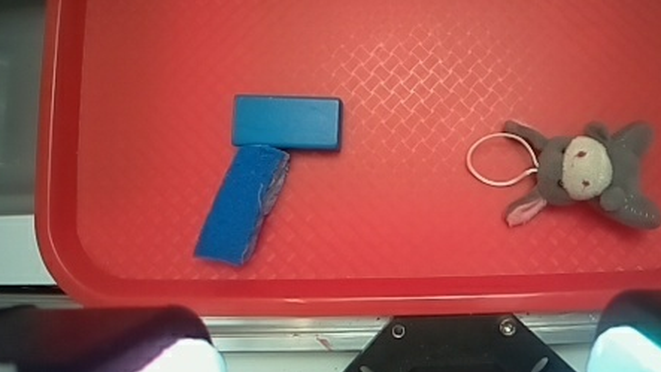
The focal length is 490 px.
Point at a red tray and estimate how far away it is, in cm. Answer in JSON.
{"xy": [97, 66], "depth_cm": 30.9}
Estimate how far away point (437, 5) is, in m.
0.306
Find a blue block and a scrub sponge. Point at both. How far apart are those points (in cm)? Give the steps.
Blue block: at (288, 123), depth ≈ 29.2 cm
Scrub sponge: at (243, 203), depth ≈ 28.2 cm
Difference across the image ≈ 5.3 cm
Depth difference = 29.2 - 28.2 = 1.0 cm
Straight-line distance = sqrt(difference across the image^2 + depth difference^2) = sqrt(5.3^2 + 1.0^2) = 5.4 cm
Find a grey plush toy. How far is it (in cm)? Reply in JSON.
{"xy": [588, 172], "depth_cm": 26.8}
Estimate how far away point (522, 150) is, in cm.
29.4
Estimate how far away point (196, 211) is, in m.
0.298
